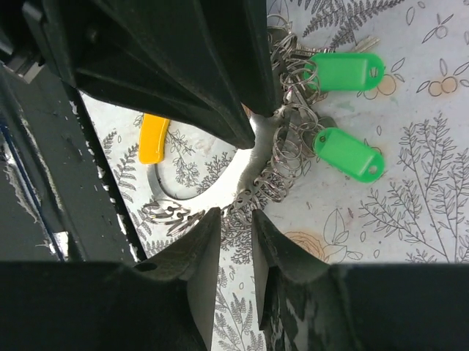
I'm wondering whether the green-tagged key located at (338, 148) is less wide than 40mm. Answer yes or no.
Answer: Yes
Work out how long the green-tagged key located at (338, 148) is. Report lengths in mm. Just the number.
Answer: 49
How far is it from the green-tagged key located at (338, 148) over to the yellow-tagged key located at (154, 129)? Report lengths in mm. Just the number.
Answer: 121
